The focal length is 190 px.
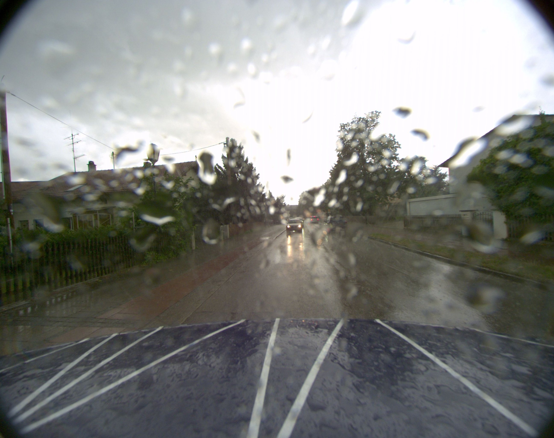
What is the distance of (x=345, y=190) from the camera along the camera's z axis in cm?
2888

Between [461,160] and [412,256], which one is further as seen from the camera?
[461,160]

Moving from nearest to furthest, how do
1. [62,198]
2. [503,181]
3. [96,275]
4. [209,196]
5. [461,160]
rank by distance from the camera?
1. [96,275]
2. [503,181]
3. [209,196]
4. [62,198]
5. [461,160]

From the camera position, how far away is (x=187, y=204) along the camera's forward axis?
14.0 m

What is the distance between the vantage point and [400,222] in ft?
75.4

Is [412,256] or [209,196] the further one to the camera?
[209,196]

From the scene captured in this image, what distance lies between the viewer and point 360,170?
1137 inches

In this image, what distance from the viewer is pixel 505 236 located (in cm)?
816

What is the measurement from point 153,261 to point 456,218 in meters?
14.6

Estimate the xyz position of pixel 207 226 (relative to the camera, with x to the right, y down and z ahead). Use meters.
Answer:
(-4.94, 0.40, 13.63)

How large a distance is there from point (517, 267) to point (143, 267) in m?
10.8

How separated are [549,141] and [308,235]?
13.0 meters

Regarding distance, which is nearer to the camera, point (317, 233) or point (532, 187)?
point (532, 187)

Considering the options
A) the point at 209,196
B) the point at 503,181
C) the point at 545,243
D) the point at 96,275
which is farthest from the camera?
the point at 209,196

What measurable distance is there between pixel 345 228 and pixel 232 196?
31.3 ft

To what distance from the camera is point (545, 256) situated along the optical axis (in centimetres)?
702

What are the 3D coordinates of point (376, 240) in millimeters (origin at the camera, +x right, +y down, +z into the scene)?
(6032, 1170, 11966)

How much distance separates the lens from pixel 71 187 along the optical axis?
1689cm

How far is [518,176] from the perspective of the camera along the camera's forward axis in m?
7.61

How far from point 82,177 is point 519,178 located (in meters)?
30.7

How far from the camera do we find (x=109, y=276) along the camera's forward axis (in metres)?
5.32

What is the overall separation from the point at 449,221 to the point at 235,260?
1198cm

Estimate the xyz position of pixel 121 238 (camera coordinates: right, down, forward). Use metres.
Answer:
(-6.03, 0.65, 7.50)
